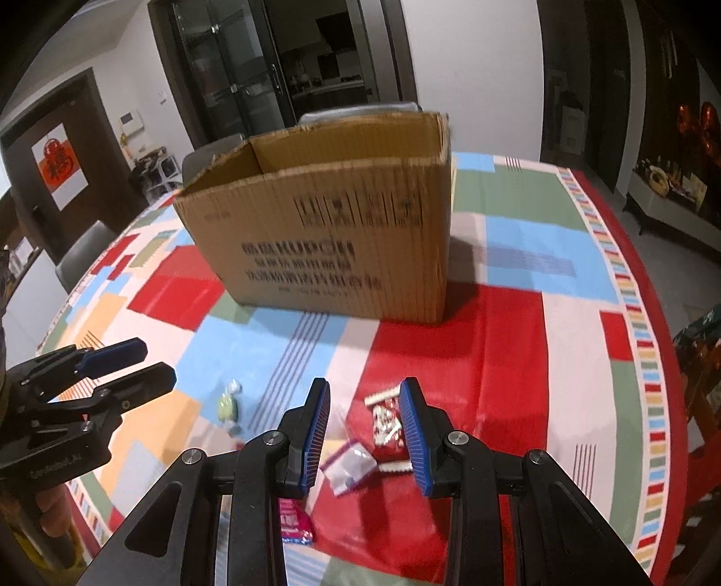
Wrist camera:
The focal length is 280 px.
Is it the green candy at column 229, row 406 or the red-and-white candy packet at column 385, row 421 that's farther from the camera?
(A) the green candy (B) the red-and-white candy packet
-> (A)
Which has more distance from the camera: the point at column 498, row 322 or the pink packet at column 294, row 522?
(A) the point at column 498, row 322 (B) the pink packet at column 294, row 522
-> (A)
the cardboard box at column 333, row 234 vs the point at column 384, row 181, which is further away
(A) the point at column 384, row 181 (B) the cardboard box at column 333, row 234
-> (B)
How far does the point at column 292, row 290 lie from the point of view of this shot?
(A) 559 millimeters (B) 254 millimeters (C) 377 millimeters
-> (B)
